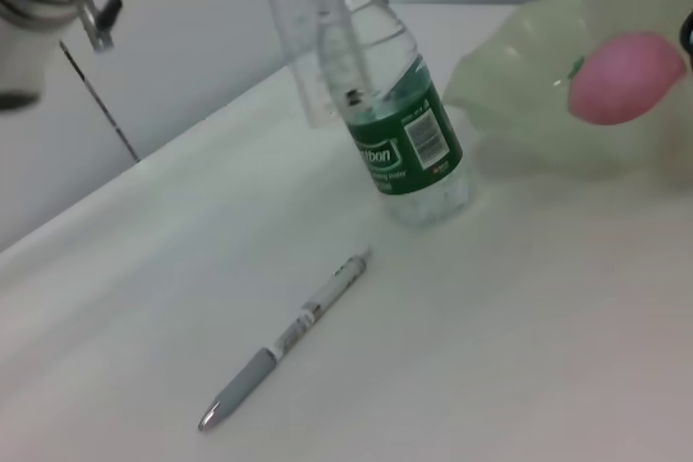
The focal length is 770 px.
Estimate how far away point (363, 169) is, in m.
0.60
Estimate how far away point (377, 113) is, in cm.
45.1
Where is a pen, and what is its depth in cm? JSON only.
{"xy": [261, 365], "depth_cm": 43.3}
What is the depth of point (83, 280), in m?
0.67
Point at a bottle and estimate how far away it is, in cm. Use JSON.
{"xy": [398, 123], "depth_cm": 45.2}
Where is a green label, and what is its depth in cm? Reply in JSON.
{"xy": [409, 149], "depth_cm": 45.8}
